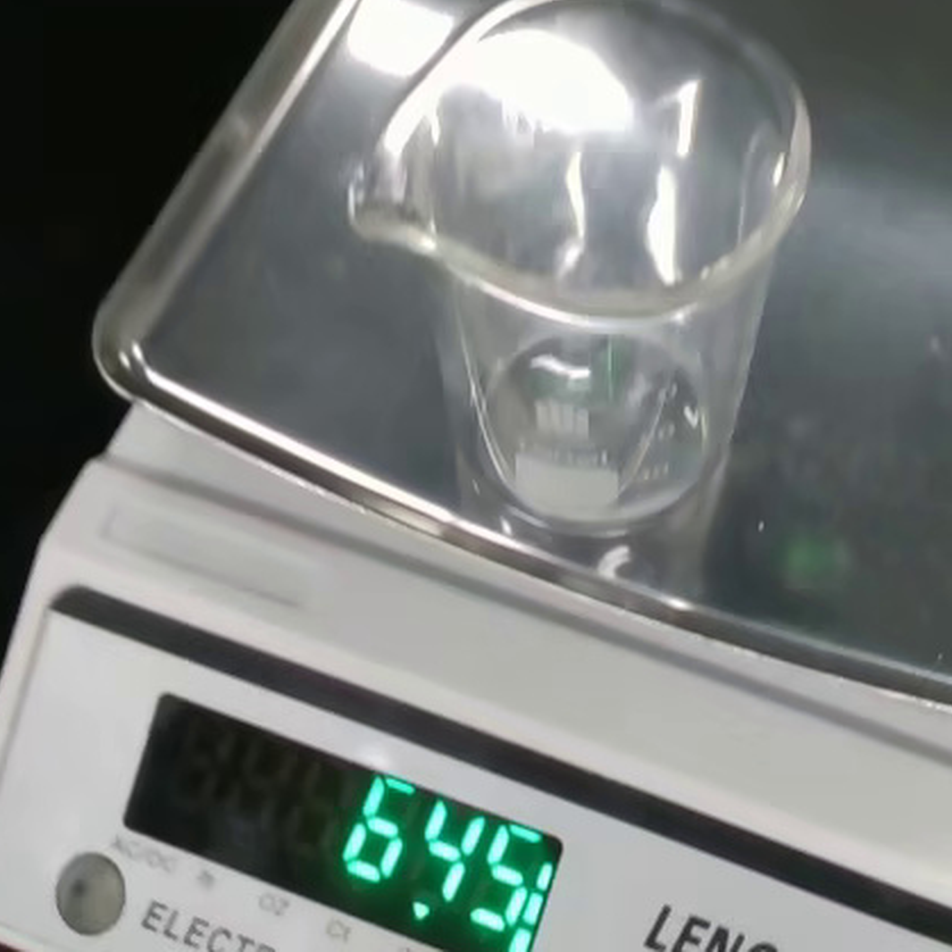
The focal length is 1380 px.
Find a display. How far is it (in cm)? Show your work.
Position in the image: (360, 839)
Edges: (143, 756), (541, 910)
Size in the image = sqrt((541 - 143)**2 + (910 - 756)**2) = 427 px
True size ~ 7.6 cm
Depth = focal length * true size / size in the image = 1380 * 7.6 / 427 = 24.6 cm
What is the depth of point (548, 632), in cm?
25.3
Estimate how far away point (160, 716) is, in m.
0.25
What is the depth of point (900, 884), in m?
0.24
